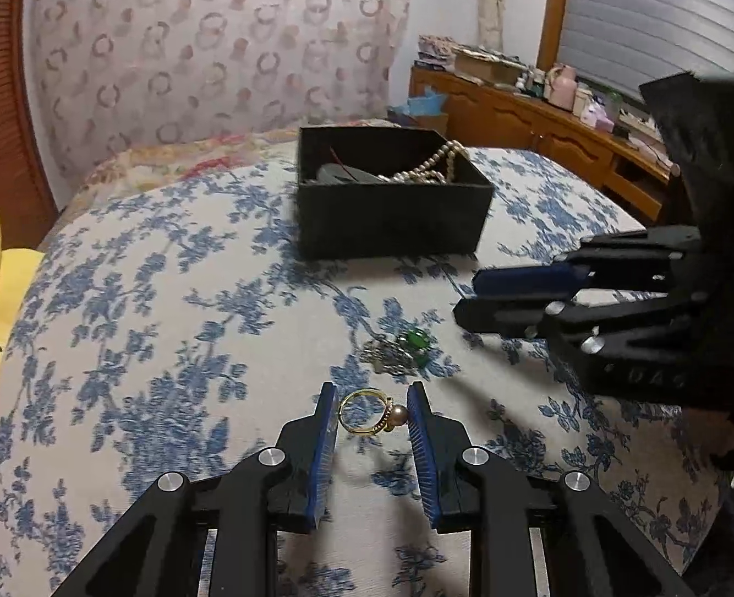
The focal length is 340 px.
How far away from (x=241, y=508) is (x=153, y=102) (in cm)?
215.5

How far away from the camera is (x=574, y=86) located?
3.961 ft

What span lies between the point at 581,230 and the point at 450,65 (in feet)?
6.38

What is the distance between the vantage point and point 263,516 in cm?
6.0

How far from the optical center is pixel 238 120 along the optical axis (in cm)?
175.0

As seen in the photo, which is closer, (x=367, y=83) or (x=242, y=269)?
(x=242, y=269)

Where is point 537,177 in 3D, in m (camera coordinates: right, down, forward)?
(0.224, -0.161, 0.386)

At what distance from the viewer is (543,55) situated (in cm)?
140.6

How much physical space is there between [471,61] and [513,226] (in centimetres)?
178.9

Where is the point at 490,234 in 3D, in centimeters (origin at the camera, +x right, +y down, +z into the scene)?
(10.3, -5.4, 26.7)

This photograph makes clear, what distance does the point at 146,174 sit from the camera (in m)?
0.95

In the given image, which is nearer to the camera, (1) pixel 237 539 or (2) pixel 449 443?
(1) pixel 237 539

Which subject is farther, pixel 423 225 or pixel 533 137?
pixel 533 137

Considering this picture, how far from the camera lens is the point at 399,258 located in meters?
0.23

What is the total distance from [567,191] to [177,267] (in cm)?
44.1

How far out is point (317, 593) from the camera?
90 mm

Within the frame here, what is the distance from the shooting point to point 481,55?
1370 millimetres

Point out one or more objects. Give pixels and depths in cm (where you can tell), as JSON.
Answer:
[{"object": "gold pearl ring", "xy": [372, 414]}, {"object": "green-stone trinket", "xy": [402, 349], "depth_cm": 17.6}]
